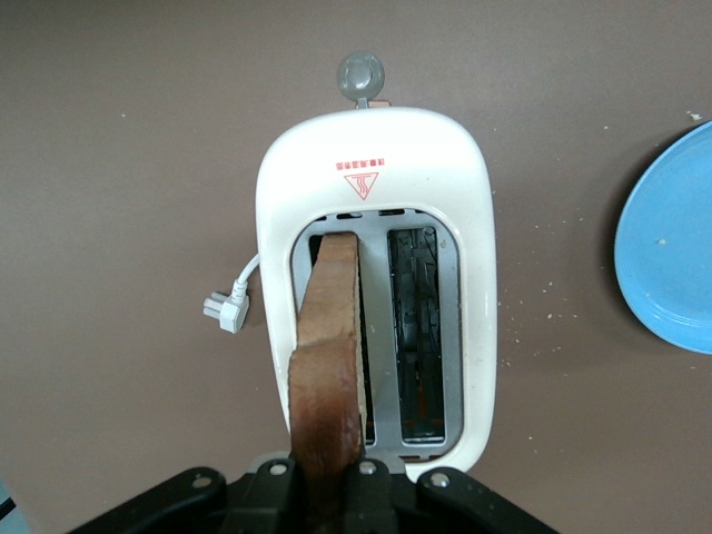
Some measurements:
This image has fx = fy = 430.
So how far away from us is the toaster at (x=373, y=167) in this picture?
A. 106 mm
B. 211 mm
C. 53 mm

B

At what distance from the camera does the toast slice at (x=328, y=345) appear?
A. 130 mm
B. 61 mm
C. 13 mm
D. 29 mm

A

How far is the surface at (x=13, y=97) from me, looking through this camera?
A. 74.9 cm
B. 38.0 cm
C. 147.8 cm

B

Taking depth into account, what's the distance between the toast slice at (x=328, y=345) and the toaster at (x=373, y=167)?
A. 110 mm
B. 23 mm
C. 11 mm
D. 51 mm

A

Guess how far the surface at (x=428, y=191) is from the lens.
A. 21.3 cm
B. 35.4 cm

A

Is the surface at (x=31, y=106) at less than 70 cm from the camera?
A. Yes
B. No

A

